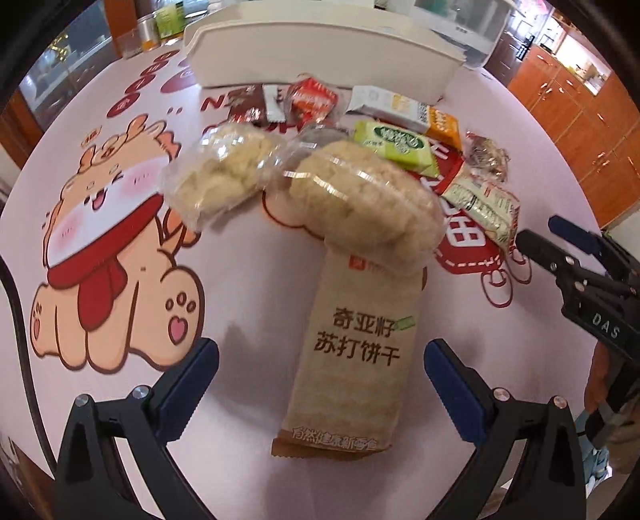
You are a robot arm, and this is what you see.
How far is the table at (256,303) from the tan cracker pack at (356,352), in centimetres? 6.2
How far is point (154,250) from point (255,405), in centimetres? 11.9
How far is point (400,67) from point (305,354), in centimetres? 28.3
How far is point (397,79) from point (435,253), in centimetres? 20.5
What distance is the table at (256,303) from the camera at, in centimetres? 13.6
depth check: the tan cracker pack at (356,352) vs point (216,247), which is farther point (216,247)
